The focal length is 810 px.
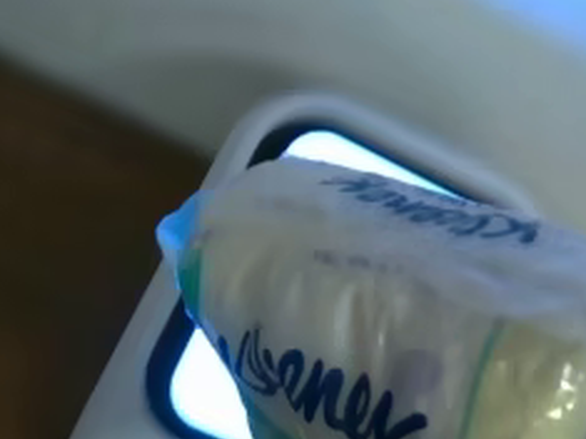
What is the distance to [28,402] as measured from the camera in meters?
0.245

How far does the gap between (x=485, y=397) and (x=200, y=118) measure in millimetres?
243

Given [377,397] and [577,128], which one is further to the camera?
[577,128]

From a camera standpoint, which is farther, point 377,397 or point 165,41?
point 165,41

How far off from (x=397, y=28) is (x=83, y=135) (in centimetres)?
12.2

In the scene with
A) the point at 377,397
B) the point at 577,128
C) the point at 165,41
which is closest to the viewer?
the point at 377,397

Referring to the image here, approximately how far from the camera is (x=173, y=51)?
0.281 metres

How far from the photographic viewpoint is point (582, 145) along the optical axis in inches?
9.34

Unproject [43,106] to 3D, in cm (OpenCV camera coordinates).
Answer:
(-8.3, -3.8, 30.3)

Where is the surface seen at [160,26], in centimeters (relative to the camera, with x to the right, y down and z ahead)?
(-4.0, -6.1, 27.5)

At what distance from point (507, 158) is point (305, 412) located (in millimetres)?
191

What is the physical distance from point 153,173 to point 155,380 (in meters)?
0.124

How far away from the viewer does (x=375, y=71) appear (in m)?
0.251

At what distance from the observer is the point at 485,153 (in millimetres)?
255

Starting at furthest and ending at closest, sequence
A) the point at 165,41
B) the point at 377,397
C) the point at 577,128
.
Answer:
1. the point at 165,41
2. the point at 577,128
3. the point at 377,397

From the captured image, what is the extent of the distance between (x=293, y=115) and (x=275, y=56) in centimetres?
6.0

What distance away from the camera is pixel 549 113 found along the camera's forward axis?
23.3cm

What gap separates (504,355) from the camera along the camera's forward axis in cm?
6.6

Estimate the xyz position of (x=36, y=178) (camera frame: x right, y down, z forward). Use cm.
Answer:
(-8.1, -1.2, 28.6)

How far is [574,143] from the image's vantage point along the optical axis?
23.7cm

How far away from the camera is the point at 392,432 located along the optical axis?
7.0 cm
